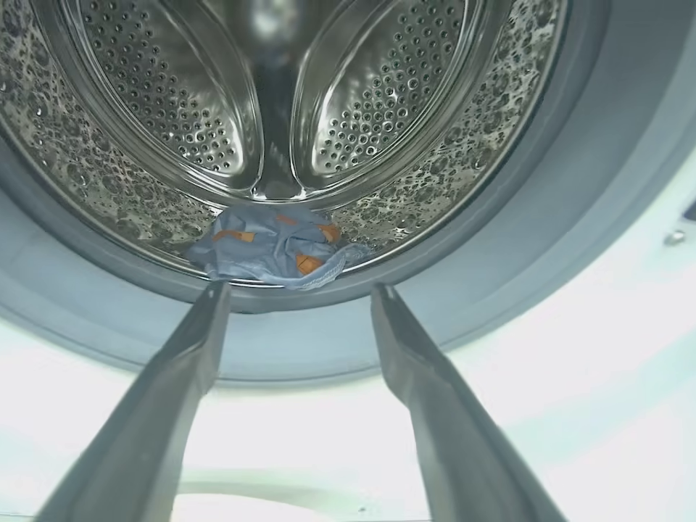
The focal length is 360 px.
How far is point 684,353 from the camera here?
0.232 metres

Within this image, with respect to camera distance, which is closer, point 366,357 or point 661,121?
point 661,121

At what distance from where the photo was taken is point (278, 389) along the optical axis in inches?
9.97

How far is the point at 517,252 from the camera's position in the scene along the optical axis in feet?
0.638

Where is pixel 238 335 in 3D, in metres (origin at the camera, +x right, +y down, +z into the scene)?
(-0.078, 0.053, 0.248)

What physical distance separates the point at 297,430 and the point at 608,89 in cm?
28.1

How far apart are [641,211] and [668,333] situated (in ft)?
0.290

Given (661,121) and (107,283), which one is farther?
(107,283)

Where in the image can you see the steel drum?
(167, 109)

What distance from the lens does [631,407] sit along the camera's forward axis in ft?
0.947

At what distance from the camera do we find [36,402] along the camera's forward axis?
0.710ft

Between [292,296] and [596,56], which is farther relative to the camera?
[292,296]

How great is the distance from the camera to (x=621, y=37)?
0.144 meters

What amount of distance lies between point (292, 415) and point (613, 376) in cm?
21.7

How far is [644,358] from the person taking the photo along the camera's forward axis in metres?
0.230

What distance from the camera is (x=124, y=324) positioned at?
214mm

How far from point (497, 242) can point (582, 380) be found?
119mm

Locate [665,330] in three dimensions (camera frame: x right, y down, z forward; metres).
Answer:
(0.179, 0.040, 0.216)
